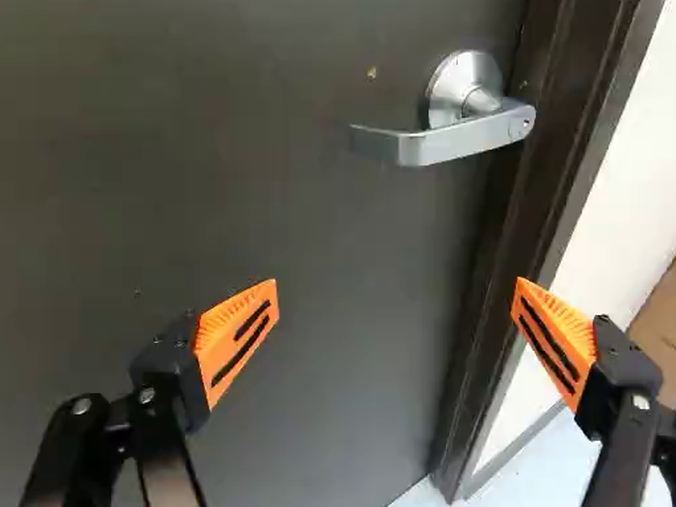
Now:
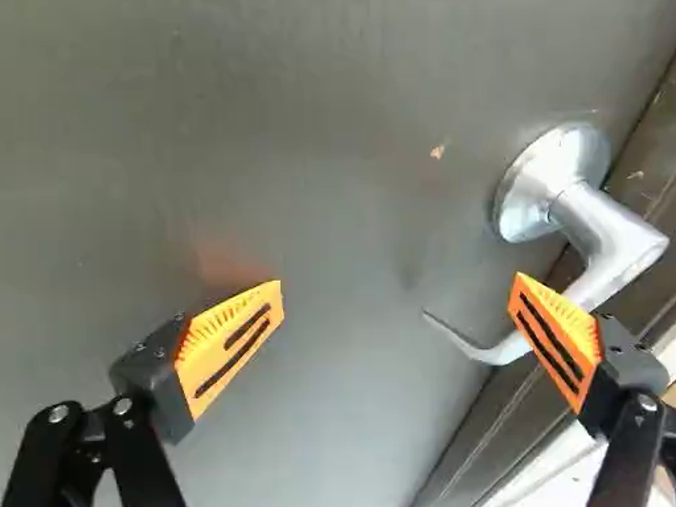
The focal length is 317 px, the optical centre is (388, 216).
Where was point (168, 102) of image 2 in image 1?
[201, 39]
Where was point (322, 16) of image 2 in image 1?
out of view
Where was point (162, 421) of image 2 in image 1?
on the gripper
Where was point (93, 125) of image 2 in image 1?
[160, 55]
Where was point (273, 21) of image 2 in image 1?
out of view
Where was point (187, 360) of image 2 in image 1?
moved
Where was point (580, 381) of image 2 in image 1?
on the gripper
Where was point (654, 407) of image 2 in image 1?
on the gripper
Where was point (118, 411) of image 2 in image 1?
on the gripper
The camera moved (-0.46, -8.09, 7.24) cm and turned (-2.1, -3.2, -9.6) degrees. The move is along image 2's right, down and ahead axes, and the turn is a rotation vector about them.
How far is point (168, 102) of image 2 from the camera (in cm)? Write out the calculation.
Match in image 1: (201, 39)
Lens distortion: small
With the camera's turn undone = (201, 39) rotated by (2.1, 3.2, 9.6) degrees = (253, 1)
Shift in y = 1 − 102 = -101 px
Pixels from centre = 1 − 216 = -215 px
Depth = (focal length × move down − pixels from centre × move ahead) ÷ shift = (317 × (-8.09) − (-215) × 7.24) ÷ (-101) = (-2564.53 − (-1556.6)) ÷ (-101) = -1007.93 ÷ (-101) = 10.0 cm
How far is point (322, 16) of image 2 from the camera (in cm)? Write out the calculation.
Match in image 1: out of view, so can't triangulate
Depth ≈ 10.3 cm
